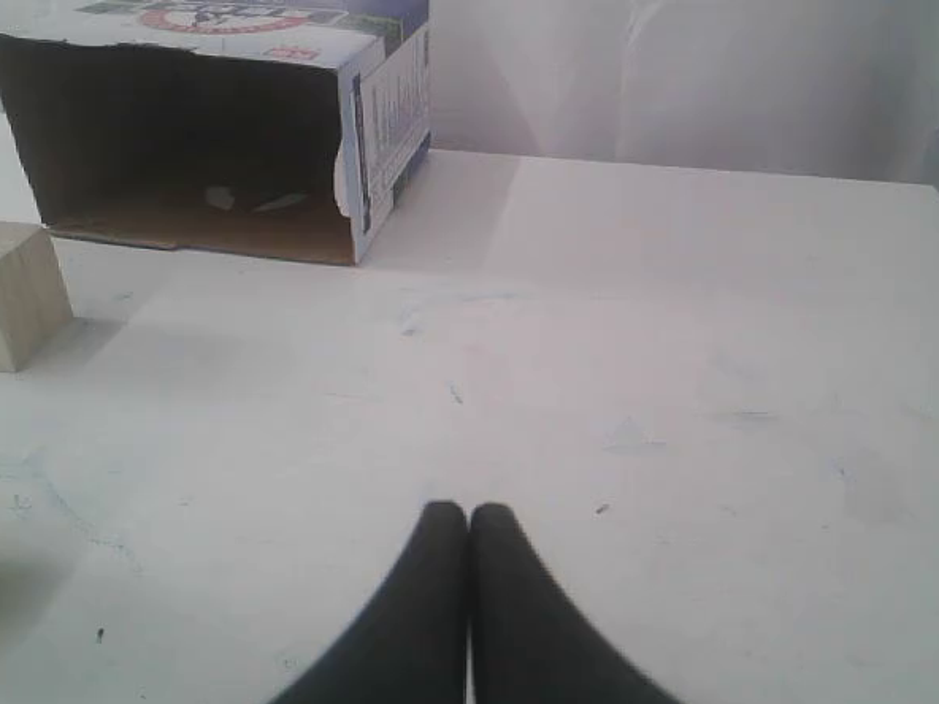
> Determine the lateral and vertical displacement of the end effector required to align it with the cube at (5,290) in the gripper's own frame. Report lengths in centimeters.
24.8 to the left / 5.0 down
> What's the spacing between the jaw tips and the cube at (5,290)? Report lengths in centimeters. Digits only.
40.8
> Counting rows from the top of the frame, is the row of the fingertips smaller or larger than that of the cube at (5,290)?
larger
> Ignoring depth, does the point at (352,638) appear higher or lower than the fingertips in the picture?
lower
